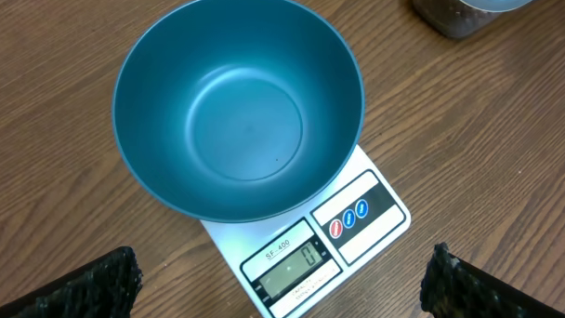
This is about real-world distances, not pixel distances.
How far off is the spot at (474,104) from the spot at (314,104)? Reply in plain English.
The estimated distance from the spot at (474,104) to the spot at (314,104) is 18.1 centimetres.

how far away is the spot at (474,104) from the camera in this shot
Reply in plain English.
By my estimate, the spot at (474,104) is 31.0 centimetres from the camera.

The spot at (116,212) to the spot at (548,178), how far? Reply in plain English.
The straight-line distance between the spot at (116,212) and the spot at (548,178) is 41.5 centimetres.

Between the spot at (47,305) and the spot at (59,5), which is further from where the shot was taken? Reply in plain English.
Between the spot at (47,305) and the spot at (59,5), the one that lies farther from the camera is the spot at (59,5).

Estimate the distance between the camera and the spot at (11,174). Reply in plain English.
Looking through the camera, the spot at (11,174) is about 29.3 centimetres away.

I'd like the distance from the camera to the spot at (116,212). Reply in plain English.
In this image, the depth of the spot at (116,212) is roughly 28.1 centimetres.

